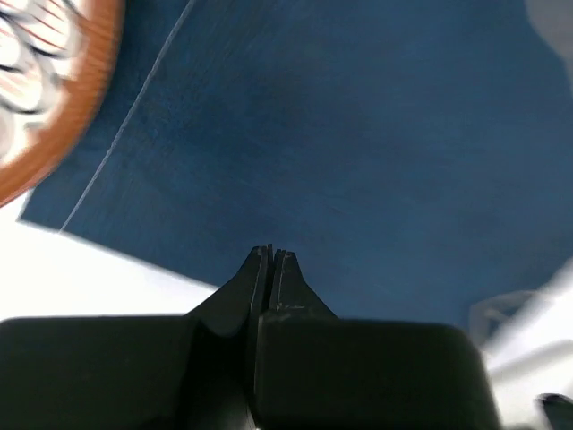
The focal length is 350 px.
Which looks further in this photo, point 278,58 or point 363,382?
point 278,58

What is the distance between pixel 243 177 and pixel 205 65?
57mm

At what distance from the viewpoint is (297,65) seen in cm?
16.2

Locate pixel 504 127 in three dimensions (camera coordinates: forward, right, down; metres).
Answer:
(0.220, 0.137, -0.057)

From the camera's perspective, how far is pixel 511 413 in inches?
21.76

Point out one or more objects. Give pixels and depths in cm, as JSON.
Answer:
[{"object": "blue cloth", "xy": [340, 134], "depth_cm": 18.7}]

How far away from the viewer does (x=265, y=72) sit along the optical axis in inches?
6.26

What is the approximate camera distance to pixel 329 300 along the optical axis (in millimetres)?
259

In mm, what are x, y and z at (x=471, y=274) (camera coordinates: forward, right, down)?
(300, 159, 48)

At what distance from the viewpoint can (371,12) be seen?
0.520ft

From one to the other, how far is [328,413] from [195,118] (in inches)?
5.99

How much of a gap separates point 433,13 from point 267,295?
15.9 centimetres

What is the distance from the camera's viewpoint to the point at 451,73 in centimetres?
18.8

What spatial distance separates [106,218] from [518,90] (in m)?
0.243

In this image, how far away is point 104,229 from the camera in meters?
0.177

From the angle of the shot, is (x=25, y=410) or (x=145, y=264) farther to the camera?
(x=145, y=264)

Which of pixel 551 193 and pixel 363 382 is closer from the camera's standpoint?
pixel 363 382

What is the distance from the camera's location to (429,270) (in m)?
0.277
